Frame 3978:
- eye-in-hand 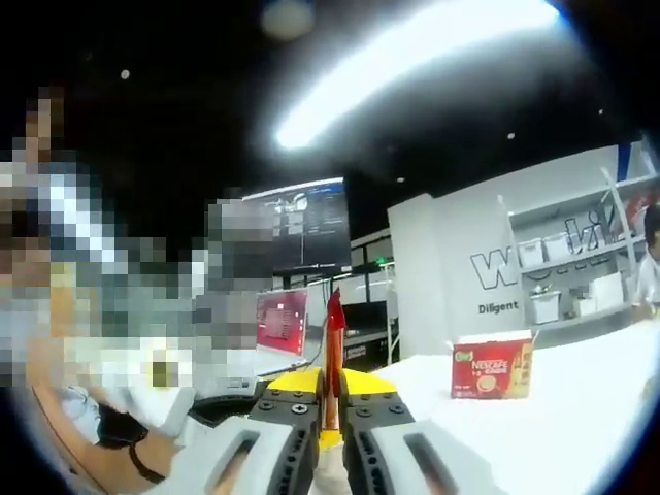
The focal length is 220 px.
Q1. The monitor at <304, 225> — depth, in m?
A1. about 0.76 metres

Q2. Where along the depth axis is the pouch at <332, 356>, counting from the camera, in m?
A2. about 0.10 metres

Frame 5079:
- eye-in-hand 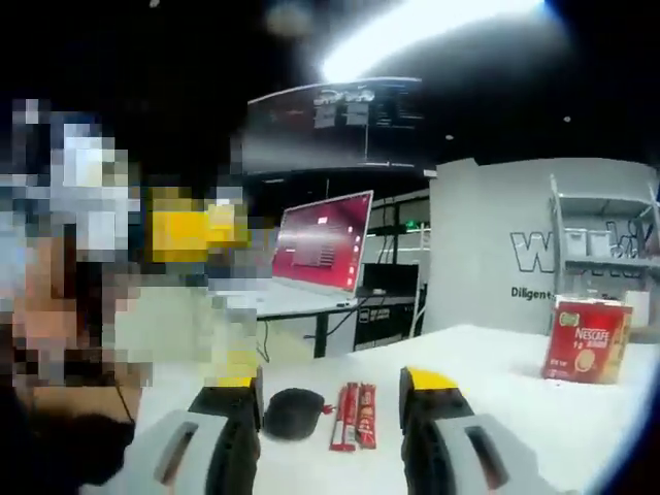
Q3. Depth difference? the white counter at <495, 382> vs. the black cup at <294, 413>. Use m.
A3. about 0.09 metres

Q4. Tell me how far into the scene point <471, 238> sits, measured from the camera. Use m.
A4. about 2.18 metres

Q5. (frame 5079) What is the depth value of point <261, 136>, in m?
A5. about 0.56 metres

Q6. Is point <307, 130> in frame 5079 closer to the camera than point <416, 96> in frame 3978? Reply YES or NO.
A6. YES

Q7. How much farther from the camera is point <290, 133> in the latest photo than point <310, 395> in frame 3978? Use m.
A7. 0.45 metres

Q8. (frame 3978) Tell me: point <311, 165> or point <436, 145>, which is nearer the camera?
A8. point <436, 145>

